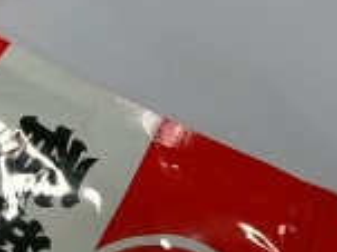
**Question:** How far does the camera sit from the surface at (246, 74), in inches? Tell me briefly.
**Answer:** The range from the camera to the surface at (246, 74) is 7.2 inches.

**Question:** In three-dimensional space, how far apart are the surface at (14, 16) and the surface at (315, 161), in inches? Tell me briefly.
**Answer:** The Euclidean distance from the surface at (14, 16) to the surface at (315, 161) measures 4.6 inches.

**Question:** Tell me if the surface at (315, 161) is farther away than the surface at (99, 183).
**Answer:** yes

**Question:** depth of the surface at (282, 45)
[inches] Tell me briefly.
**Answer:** Along the camera's viewing axis, the surface at (282, 45) is 7.7 inches out.

